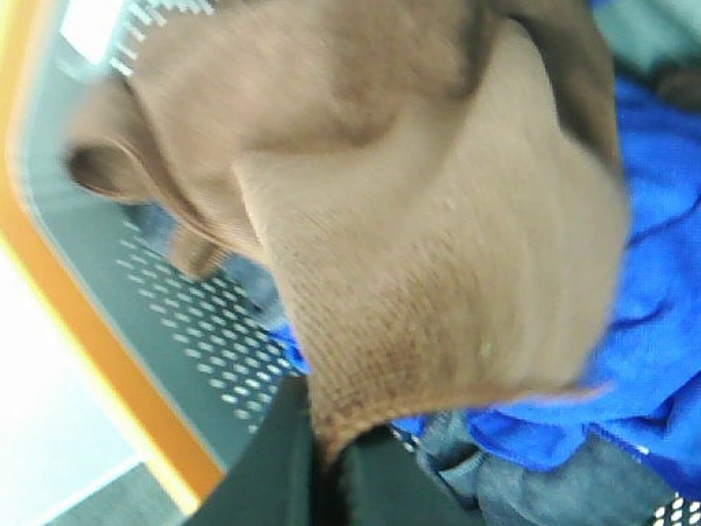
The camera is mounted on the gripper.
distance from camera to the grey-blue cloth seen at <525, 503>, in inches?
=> 13.9
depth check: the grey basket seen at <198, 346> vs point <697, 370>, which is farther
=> grey basket seen at <198, 346>
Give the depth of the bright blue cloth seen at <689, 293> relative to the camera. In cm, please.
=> 28.4
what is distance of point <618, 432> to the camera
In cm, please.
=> 31.9
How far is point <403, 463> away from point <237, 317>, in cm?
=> 31.4
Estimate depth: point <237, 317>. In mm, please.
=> 394
